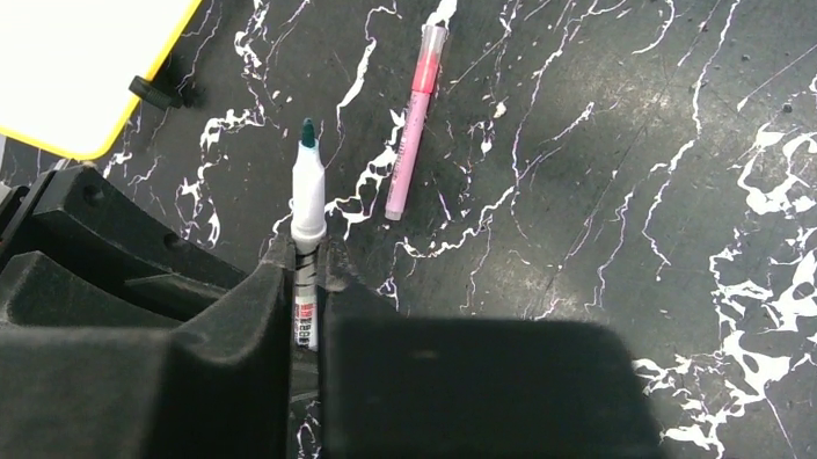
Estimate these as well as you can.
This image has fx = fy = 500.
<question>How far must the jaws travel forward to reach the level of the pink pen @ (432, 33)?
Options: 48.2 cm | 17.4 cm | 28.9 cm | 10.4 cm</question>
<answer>17.4 cm</answer>
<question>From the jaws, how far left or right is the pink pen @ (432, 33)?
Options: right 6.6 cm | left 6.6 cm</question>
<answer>right 6.6 cm</answer>
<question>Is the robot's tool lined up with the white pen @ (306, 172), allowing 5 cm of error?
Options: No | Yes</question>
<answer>Yes</answer>
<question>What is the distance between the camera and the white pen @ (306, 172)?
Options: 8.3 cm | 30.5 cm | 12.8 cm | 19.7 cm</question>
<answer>12.8 cm</answer>
